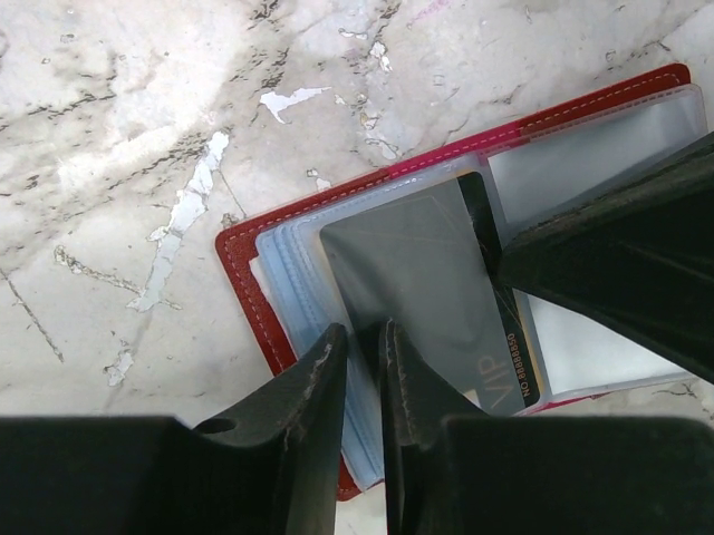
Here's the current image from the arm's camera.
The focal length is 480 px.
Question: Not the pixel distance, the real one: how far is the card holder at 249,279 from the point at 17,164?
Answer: 7.1 cm

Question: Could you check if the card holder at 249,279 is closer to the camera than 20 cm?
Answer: yes

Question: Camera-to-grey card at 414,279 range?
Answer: 15.0 cm

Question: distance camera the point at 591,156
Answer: 15.3 cm

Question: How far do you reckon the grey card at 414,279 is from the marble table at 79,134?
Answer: 10.5 cm

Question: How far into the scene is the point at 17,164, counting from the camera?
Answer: 14.1 cm

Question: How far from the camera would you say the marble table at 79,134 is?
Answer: 14.2 cm

